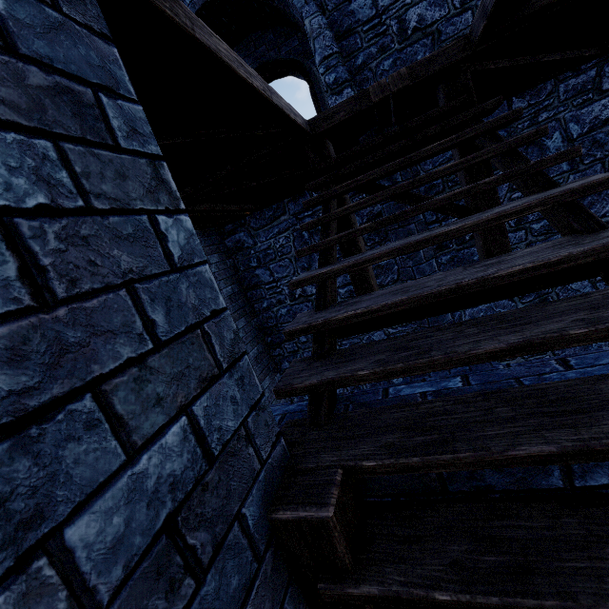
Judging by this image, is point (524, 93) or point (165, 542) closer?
point (165, 542)

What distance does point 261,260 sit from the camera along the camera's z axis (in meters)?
6.89

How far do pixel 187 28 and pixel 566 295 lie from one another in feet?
21.7

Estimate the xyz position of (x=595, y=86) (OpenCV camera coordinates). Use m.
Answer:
(4.30, -3.23, 4.50)

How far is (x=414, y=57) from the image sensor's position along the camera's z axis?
16.5 feet

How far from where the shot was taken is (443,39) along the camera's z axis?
4.85 meters

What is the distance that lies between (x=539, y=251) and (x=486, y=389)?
0.73 m

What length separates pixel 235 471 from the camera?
0.97m

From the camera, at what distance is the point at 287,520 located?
100cm

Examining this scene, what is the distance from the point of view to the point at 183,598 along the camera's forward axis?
2.31 ft

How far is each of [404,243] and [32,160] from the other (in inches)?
64.5

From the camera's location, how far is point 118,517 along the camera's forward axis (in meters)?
0.63

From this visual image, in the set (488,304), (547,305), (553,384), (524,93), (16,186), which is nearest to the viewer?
(16,186)

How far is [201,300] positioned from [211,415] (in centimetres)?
38

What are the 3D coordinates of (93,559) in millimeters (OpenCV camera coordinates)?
(-395, 478, 571)

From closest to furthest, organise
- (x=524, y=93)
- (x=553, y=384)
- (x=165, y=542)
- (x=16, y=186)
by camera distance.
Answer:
(x=16, y=186) → (x=165, y=542) → (x=553, y=384) → (x=524, y=93)

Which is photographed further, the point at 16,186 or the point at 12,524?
the point at 16,186

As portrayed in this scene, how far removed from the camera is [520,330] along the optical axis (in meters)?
1.20

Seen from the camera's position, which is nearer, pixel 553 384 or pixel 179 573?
pixel 179 573

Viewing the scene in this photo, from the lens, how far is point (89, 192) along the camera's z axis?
77 centimetres

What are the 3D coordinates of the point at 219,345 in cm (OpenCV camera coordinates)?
(-30, 14, 106)

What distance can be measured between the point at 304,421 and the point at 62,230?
1.22 metres

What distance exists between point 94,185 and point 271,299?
6310mm
